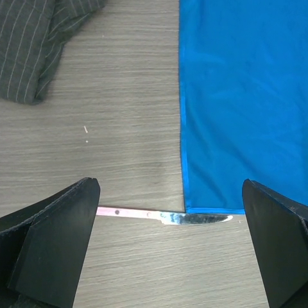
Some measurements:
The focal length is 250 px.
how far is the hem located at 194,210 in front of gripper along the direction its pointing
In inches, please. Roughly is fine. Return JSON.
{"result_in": 4}
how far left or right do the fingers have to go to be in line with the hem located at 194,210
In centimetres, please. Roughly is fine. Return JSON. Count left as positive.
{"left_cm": -3}
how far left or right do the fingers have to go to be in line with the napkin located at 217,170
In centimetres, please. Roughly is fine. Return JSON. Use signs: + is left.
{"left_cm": -7}
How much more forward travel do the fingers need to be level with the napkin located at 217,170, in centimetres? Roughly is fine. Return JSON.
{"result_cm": 15}
